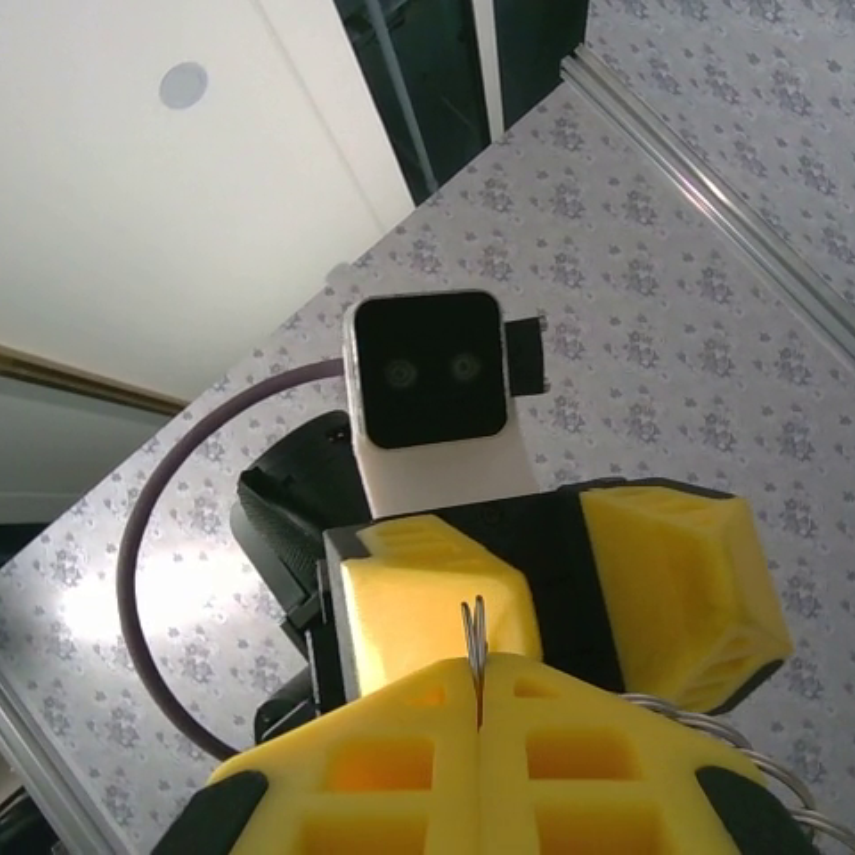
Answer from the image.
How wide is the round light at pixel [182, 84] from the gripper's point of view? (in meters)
0.127 m wide.

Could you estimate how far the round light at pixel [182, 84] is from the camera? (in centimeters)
About 184.2 cm from the camera.

